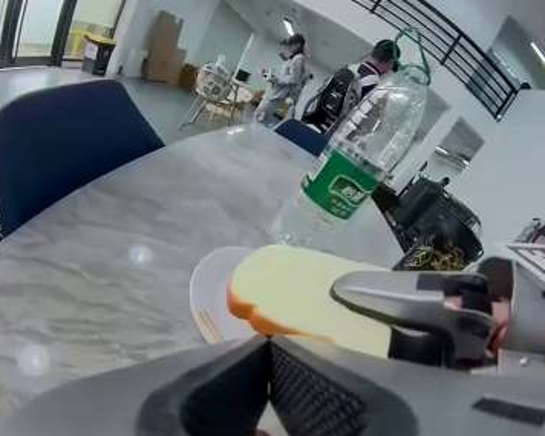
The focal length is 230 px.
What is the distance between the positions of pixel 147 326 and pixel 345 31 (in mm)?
4661

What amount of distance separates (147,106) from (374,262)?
3.20 m

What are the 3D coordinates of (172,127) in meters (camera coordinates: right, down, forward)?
(-1.148, -1.046, 2.430)

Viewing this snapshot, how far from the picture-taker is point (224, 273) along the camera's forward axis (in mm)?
240

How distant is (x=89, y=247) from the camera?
0.603ft

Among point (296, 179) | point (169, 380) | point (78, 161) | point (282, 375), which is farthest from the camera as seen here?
point (296, 179)

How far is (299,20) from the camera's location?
144.42 inches

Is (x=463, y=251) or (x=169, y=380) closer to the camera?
(x=169, y=380)

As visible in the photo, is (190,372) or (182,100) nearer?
(190,372)

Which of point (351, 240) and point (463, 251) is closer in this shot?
point (463, 251)

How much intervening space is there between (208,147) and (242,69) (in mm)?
5748

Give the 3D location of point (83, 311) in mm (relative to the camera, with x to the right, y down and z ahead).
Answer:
(-147, 73, 141)

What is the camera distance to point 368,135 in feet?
0.82

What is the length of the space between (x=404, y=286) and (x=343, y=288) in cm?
3.7

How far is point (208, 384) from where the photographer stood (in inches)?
2.52

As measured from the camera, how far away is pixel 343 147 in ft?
0.87

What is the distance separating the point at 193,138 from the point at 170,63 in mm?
4632

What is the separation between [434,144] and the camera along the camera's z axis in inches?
143.40

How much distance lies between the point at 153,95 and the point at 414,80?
3.80 m

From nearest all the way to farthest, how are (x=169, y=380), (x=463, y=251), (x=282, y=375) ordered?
(x=169, y=380) → (x=282, y=375) → (x=463, y=251)

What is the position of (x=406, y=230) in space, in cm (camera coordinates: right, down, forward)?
(203.1, 18.2, 324.0)

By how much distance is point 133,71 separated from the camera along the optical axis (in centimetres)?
320.2

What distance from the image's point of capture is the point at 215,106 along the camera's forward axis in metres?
2.73
